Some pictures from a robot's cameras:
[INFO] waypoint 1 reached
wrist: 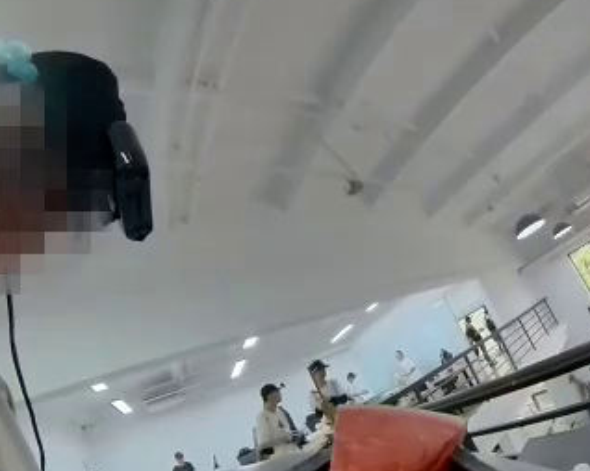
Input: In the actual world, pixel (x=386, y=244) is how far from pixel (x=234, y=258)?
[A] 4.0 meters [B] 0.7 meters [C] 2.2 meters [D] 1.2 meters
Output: [C] 2.2 meters
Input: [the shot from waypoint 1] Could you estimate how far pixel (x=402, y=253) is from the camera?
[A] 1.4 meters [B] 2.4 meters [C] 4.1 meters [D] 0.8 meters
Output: [C] 4.1 meters
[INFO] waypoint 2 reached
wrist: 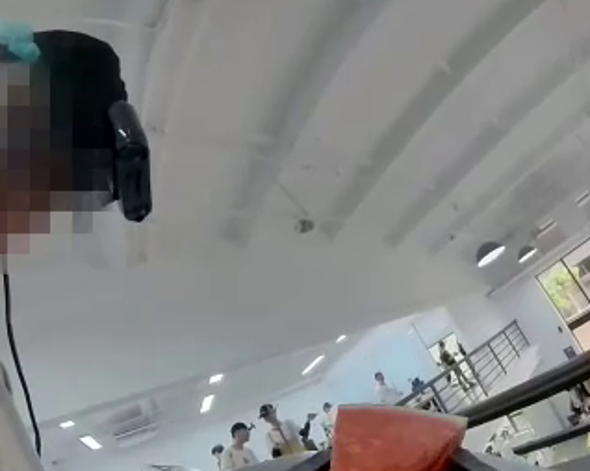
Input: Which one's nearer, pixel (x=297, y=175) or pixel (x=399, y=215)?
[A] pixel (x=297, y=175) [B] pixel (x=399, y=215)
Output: [A] pixel (x=297, y=175)
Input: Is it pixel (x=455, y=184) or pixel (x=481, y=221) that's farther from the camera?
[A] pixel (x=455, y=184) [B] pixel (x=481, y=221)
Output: [B] pixel (x=481, y=221)
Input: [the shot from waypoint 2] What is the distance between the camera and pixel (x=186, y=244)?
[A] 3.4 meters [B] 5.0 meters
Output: [A] 3.4 meters
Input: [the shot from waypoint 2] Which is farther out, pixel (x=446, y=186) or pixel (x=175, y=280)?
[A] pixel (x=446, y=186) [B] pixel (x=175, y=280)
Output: [A] pixel (x=446, y=186)
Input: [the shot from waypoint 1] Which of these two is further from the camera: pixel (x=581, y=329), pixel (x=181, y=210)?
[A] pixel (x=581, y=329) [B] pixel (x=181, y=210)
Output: [A] pixel (x=581, y=329)
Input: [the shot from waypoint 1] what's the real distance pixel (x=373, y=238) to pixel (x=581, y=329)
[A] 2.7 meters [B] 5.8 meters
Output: [B] 5.8 meters
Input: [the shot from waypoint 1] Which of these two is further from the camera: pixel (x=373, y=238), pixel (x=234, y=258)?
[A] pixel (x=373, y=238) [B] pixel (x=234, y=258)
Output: [A] pixel (x=373, y=238)
